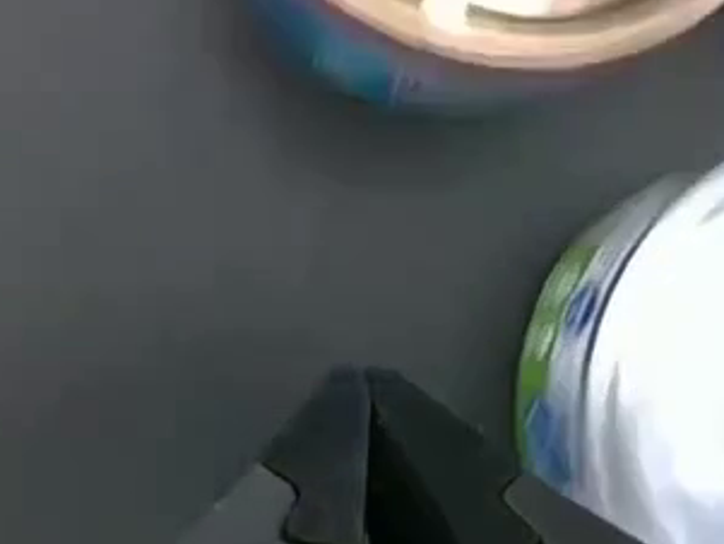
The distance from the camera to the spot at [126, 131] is 14.1 centimeters.
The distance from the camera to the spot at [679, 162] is 15.6 centimeters.
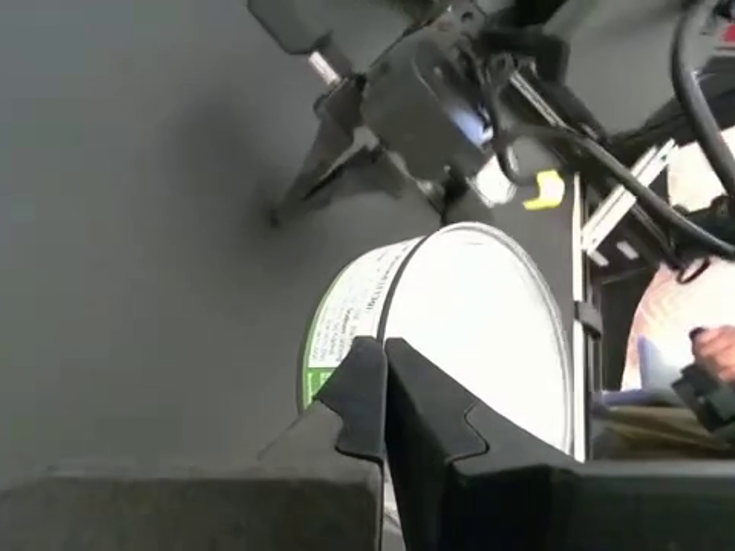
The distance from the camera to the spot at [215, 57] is 31.8 centimeters.
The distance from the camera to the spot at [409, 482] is 8.0 centimeters.
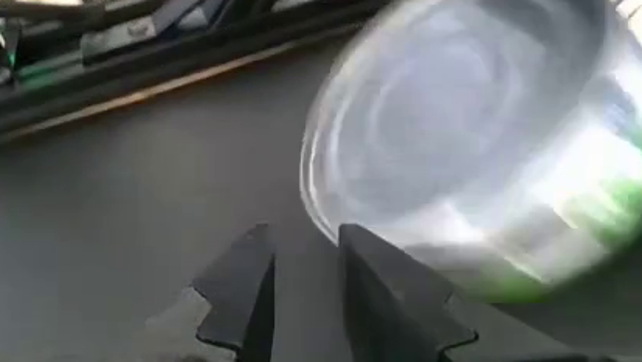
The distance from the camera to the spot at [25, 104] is 21.3 centimeters.
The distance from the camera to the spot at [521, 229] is 10.6 centimeters.
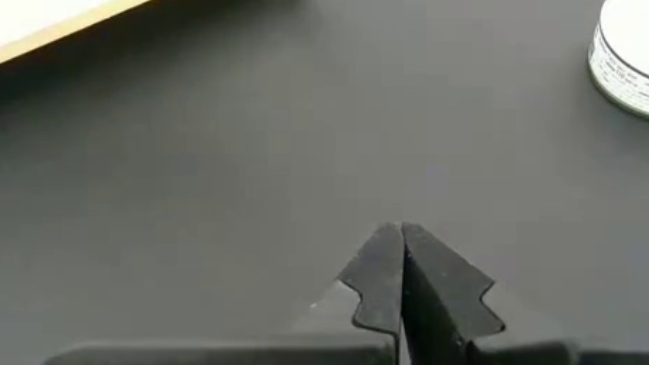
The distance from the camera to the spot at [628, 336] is 19.4 centimeters.
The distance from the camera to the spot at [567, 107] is 25.2 centimeters.
